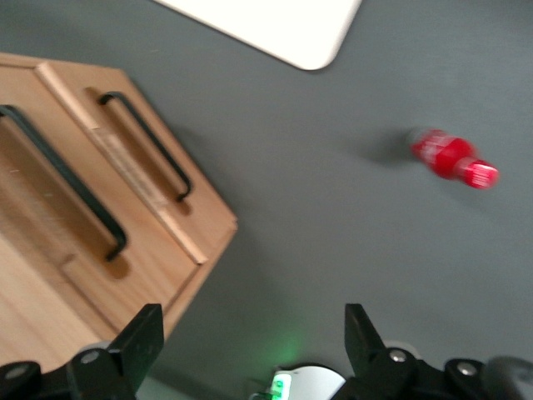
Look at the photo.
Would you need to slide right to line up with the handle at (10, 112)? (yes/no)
no
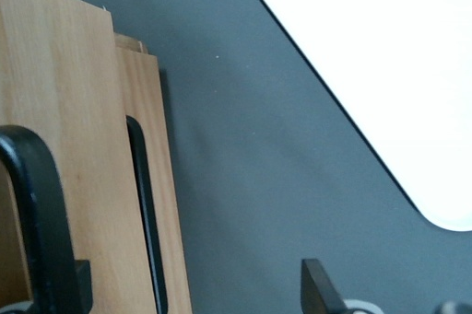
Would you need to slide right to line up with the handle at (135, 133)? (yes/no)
no
